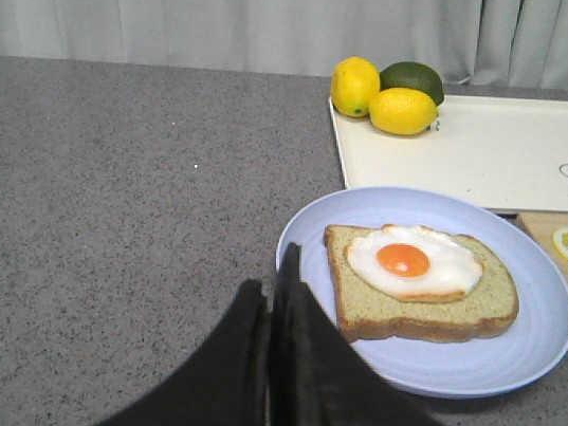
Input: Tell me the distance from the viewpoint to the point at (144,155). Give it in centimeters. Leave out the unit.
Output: 57.0
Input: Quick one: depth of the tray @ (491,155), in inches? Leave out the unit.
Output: 24.3
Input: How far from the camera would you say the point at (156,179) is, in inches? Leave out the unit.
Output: 21.0
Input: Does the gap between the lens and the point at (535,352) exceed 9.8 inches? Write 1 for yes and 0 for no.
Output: 1
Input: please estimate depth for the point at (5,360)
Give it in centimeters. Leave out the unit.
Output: 34.9
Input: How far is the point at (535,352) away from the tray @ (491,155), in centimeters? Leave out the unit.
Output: 30.4
